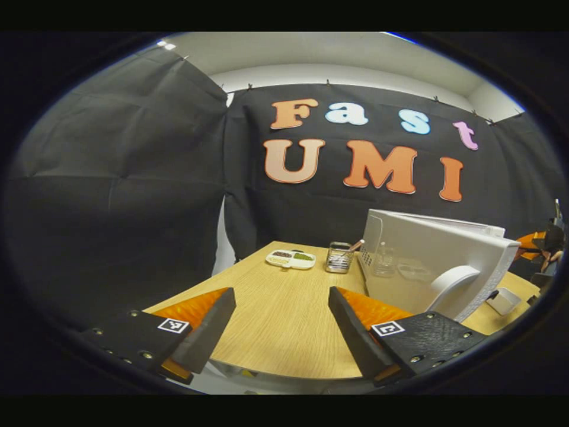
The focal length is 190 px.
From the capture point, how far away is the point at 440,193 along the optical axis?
0.78m

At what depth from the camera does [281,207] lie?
103.3 centimetres

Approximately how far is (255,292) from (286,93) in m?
1.29

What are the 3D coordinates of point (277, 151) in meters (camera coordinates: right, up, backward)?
(-0.040, 0.400, -1.026)

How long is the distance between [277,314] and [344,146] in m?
0.93

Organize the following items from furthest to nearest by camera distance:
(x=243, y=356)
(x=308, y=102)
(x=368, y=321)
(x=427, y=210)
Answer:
(x=308, y=102), (x=427, y=210), (x=243, y=356), (x=368, y=321)

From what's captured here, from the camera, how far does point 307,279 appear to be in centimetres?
51.9

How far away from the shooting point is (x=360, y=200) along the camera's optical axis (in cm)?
91.6

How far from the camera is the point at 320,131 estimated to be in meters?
0.96

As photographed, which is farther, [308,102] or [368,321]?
[308,102]

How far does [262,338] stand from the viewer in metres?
0.25

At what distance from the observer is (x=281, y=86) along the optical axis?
106.1cm

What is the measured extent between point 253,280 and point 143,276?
0.59 meters

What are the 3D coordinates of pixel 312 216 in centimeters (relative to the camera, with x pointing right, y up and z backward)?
(14.6, -1.9, -99.3)

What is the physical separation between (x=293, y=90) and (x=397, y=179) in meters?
0.92

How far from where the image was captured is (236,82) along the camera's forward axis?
1.25 meters

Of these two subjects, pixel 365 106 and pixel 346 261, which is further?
pixel 365 106

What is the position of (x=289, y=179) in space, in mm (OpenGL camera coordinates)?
(28, 206, -1011)

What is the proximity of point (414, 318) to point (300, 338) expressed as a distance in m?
0.26

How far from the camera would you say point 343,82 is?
40.35 inches

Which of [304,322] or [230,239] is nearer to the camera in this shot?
[304,322]

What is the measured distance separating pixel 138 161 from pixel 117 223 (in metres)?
0.31

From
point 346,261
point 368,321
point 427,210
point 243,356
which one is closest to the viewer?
point 368,321
